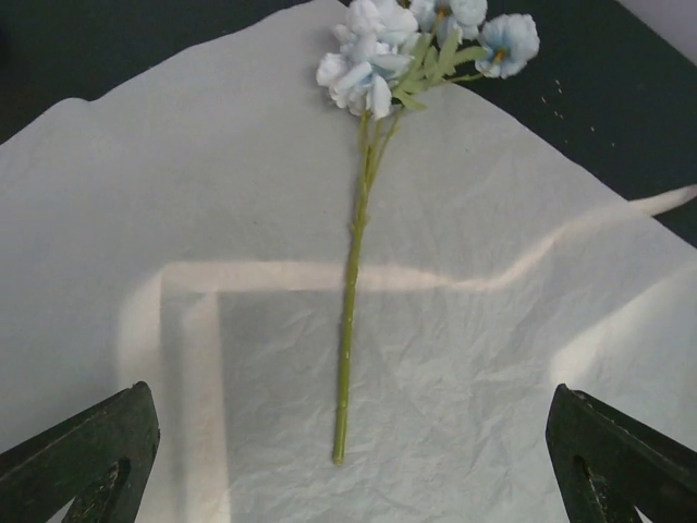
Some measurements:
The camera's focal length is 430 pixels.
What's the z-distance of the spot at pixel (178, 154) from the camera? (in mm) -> 335
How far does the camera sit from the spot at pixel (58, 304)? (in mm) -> 269
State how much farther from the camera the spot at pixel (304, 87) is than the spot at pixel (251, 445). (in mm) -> 138
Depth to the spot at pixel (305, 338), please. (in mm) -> 291
